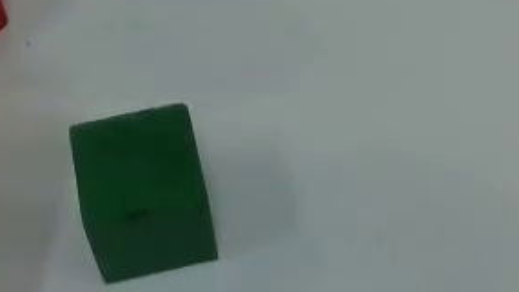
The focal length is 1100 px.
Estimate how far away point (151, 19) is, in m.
0.534
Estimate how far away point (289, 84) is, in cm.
50.8
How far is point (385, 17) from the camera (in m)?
0.529
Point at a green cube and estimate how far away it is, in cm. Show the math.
Position in the image: (140, 193)
Endpoints: (124, 115), (159, 273)
Apparent size = √((159 − 124)² + (273 − 115)²) = 162 px
Actual size ≈ 6.6 cm
Distance = focal length × actual size ÷ apparent size = 1100 × 6.6 ÷ 162 = 44.8 cm
